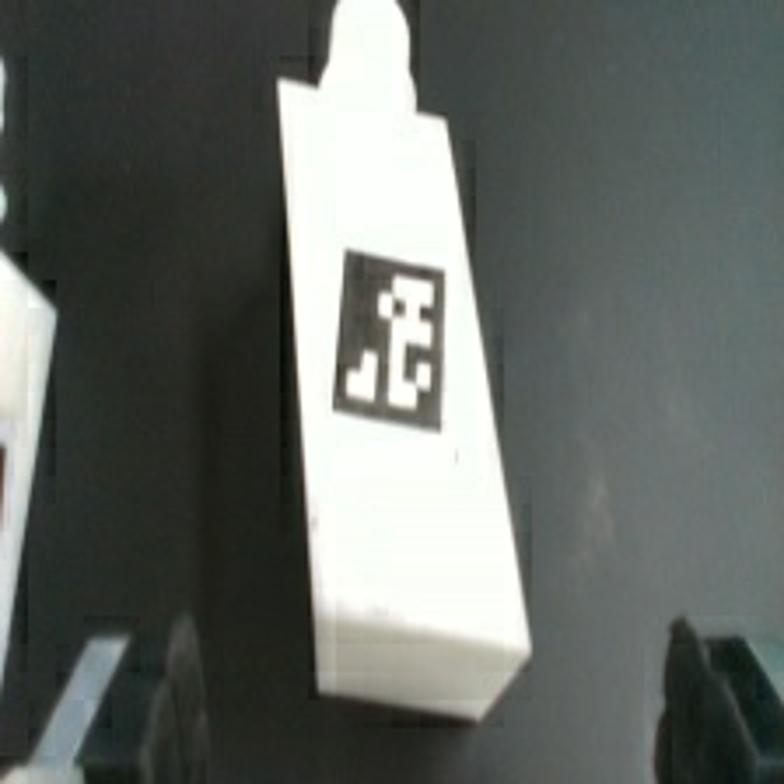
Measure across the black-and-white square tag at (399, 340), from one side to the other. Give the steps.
Actual size ~ 1.9 cm
Edge pixels: (342, 337), (443, 344)
Apparent size = sqrt((443 - 342)**2 + (344 - 337)**2) = 101 px
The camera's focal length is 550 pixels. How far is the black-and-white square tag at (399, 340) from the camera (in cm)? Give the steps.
Distance = focal length * actual size / apparent size = 550 * 1.9 / 101 = 10.3 cm
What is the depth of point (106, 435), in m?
0.125
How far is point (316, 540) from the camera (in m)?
0.089
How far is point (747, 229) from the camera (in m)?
0.163
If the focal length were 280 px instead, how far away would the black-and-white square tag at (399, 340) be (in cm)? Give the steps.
Distance = focal length * actual size / apparent size = 280 * 1.9 / 101 = 5.3 cm
